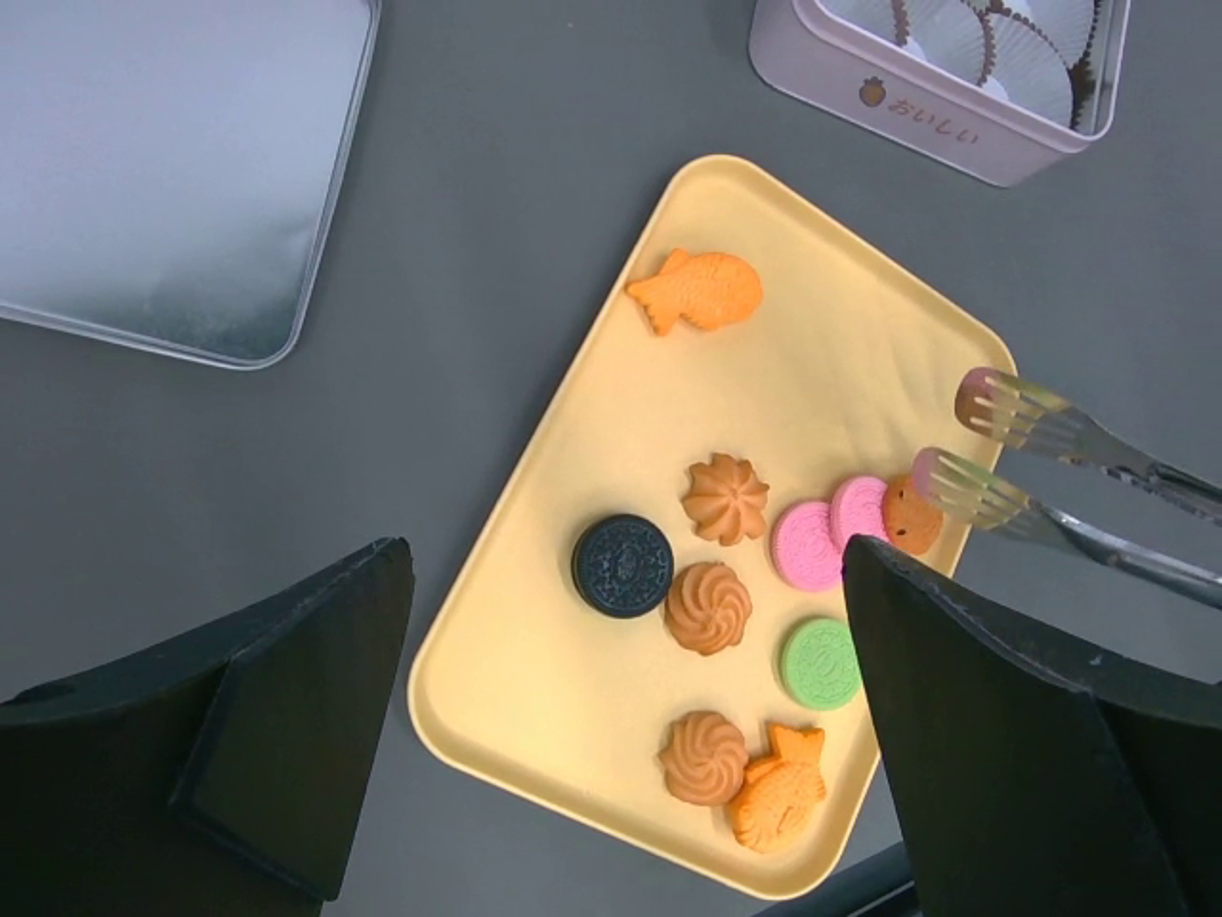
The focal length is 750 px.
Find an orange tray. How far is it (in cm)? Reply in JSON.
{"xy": [802, 287], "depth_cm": 37.6}
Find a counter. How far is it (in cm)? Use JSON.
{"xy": [537, 230], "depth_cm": 34.0}
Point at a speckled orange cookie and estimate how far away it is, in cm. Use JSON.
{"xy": [911, 518], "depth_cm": 36.9}
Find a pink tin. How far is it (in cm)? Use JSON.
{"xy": [917, 130], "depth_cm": 38.7}
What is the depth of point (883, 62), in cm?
34.6
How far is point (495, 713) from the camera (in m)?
0.32
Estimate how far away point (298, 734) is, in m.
0.10
